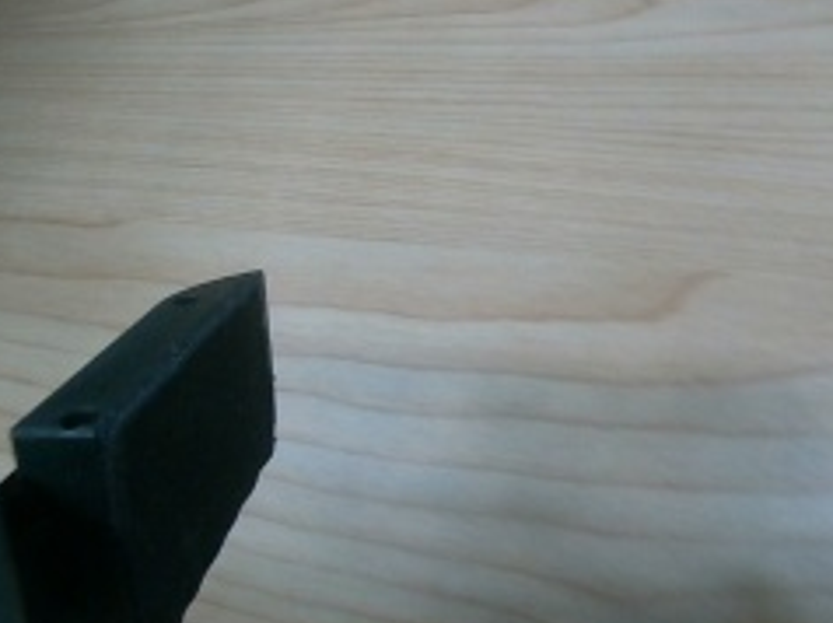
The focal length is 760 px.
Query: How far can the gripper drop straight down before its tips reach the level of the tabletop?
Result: 3.3cm
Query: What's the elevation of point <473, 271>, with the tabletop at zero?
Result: 0.0cm
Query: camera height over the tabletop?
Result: 12.7cm
